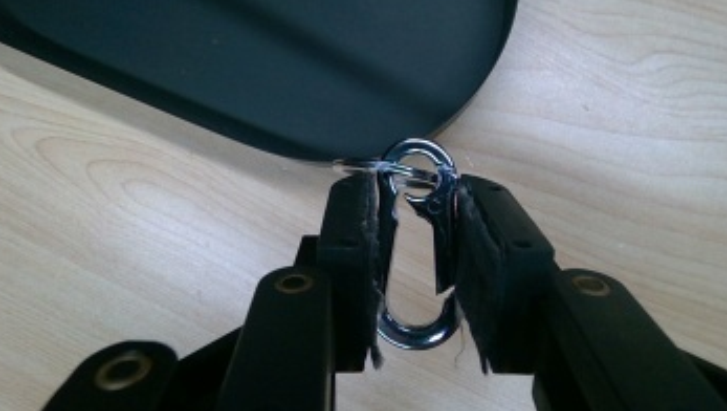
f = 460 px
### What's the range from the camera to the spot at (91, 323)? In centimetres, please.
23.1 cm.

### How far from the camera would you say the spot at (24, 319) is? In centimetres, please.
23.5 cm.

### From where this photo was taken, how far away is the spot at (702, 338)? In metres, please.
0.194 m.

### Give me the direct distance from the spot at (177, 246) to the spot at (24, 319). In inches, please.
3.5 in.

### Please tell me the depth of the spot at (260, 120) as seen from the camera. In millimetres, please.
220 mm.

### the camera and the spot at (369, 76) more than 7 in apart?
Yes.

